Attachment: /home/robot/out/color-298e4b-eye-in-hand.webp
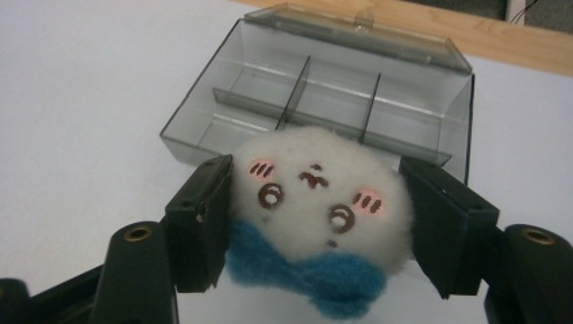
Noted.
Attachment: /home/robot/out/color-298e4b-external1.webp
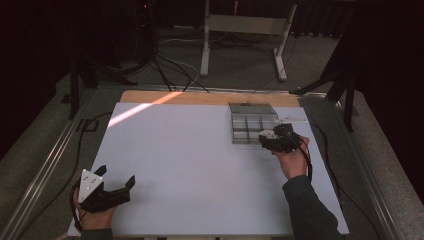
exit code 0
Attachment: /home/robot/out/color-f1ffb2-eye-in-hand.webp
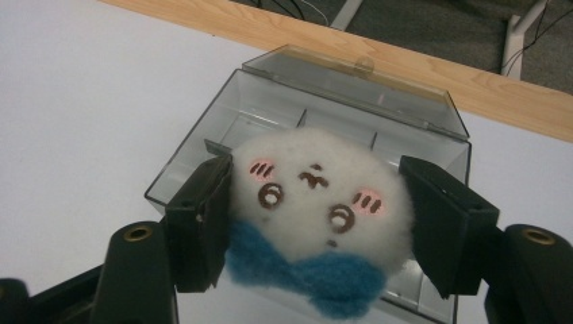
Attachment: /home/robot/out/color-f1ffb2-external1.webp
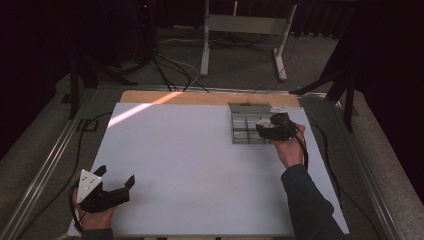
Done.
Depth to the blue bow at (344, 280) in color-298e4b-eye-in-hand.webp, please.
Around 69 mm.
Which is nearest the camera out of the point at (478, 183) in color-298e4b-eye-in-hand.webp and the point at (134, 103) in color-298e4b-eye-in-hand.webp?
The point at (478, 183) in color-298e4b-eye-in-hand.webp is nearer the lens.
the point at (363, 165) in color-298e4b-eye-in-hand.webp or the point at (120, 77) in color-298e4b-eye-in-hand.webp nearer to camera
The point at (363, 165) in color-298e4b-eye-in-hand.webp, by the look of it.
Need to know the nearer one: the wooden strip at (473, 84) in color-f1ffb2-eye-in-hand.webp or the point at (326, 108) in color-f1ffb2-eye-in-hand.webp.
That's the point at (326, 108) in color-f1ffb2-eye-in-hand.webp.
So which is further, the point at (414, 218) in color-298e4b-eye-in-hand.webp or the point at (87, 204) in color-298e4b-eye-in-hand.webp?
The point at (87, 204) in color-298e4b-eye-in-hand.webp sits farther back.
